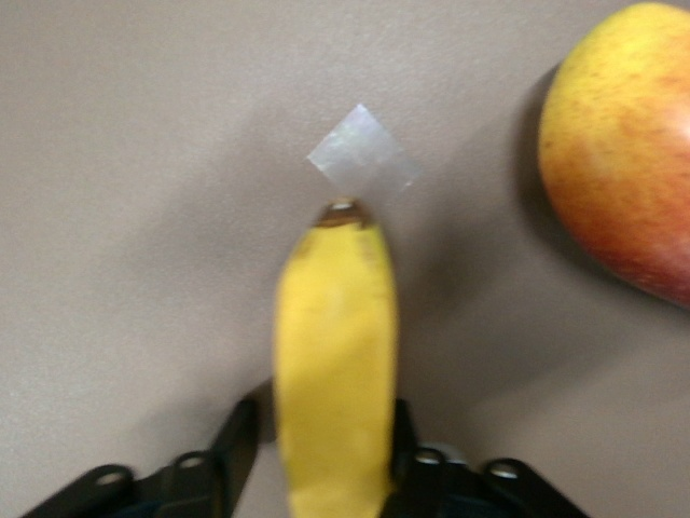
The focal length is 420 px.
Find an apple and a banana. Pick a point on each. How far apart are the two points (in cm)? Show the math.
Apple: at (615, 124), depth ≈ 9.4 cm
Banana: at (336, 308), depth ≈ 11.2 cm
Difference across the image ≈ 7.7 cm
Depth difference = 11.2 - 9.4 = 1.8 cm
Straight-line distance = sqrt(difference across the image^2 + depth difference^2) = sqrt(7.7^2 + 1.8^2) = 7.9 cm
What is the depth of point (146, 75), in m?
0.126
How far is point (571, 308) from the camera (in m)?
0.142
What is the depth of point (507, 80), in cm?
12.6
